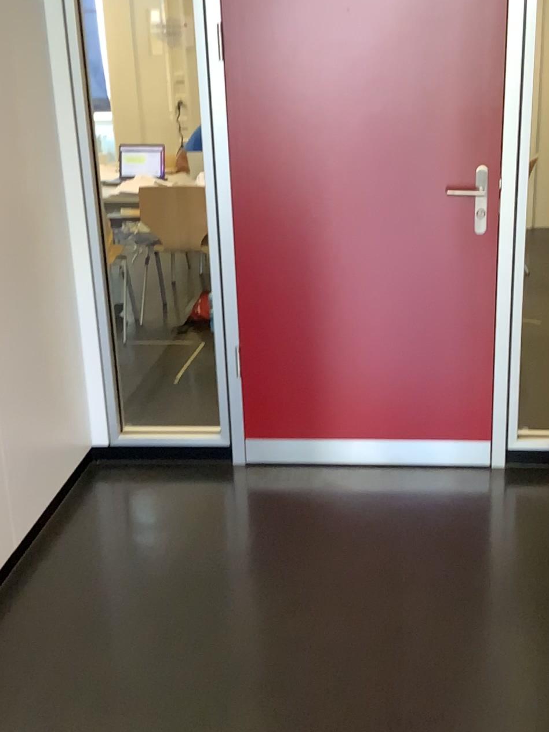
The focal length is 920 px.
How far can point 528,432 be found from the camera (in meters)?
3.66

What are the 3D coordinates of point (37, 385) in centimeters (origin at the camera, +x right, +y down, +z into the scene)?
(-77, 6, 307)

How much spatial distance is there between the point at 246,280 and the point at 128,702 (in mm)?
1514

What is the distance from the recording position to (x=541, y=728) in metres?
2.19

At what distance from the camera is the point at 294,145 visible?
314 centimetres

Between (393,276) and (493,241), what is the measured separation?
367mm

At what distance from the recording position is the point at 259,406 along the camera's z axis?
3.49 meters

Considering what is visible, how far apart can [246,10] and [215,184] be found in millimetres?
593

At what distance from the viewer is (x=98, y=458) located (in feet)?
12.0

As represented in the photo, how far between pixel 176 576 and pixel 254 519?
41 centimetres

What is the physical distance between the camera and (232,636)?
2576 millimetres

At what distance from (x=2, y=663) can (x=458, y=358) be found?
179 centimetres

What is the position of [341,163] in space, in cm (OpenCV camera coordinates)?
(23, -70, 314)

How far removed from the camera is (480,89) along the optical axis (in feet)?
9.79

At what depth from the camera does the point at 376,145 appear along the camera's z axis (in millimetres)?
3098

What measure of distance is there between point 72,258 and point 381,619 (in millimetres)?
1660

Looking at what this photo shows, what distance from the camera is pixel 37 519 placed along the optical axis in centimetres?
313

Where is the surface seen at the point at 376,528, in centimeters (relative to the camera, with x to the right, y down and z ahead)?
(34, 54, 310)
